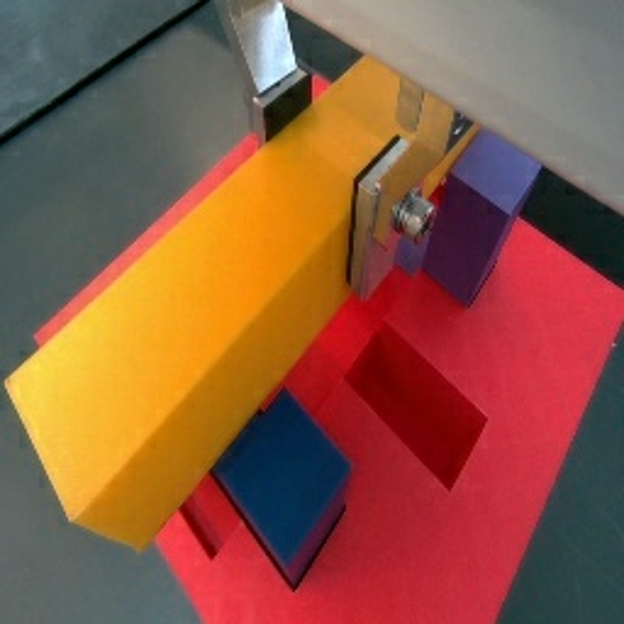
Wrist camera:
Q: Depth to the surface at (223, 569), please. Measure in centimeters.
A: 15.6 centimeters
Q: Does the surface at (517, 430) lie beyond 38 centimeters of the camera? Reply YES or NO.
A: NO
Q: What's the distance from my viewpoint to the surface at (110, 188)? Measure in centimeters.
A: 32.0 centimeters
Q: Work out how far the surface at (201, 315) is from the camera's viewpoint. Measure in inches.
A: 3.9 inches
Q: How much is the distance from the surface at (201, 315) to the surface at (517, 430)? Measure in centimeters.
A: 15.3 centimeters
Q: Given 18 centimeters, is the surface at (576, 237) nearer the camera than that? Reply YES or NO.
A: NO
